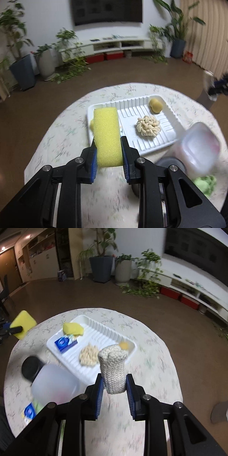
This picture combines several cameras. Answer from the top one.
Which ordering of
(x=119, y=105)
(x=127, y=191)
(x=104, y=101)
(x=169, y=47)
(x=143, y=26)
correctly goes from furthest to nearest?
(x=169, y=47) → (x=143, y=26) → (x=104, y=101) → (x=119, y=105) → (x=127, y=191)

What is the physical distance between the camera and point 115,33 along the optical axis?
1.63 meters

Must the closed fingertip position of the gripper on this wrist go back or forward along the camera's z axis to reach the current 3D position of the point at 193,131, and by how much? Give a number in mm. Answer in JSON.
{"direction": "forward", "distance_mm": 40}

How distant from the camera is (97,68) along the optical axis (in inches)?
62.92

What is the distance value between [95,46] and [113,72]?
0.66 m

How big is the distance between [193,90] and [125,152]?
169.4cm

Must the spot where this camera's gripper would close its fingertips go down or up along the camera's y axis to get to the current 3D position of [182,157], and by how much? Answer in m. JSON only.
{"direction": "down", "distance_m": 0.041}

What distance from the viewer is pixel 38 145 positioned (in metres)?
0.78

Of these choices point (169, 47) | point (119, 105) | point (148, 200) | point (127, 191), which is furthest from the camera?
point (169, 47)

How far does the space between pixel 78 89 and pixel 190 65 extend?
8.432ft

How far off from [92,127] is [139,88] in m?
0.29

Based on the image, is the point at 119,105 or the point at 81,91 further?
the point at 81,91

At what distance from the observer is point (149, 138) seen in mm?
296

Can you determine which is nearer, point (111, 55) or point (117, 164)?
point (117, 164)

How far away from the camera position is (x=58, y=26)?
3.673ft

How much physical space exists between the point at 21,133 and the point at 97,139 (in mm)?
1249

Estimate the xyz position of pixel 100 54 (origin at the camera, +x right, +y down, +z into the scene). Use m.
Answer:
(-0.229, -1.034, 1.681)

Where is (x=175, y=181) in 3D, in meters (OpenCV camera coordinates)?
(0.040, 0.043, 0.051)

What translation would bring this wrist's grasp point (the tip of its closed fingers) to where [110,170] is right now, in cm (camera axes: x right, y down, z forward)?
(-0.2, 10.5, 11.0)

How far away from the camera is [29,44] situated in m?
1.03

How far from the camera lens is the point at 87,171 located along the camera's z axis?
0.07 metres

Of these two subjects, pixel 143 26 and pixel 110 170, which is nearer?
pixel 110 170

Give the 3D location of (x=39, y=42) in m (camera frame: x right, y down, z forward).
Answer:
(-1.184, -1.152, 1.132)

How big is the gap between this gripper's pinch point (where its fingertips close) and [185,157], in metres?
0.13

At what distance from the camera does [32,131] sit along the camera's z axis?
0.86 metres

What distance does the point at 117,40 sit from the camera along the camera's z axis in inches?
59.24

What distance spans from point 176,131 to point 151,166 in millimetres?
290
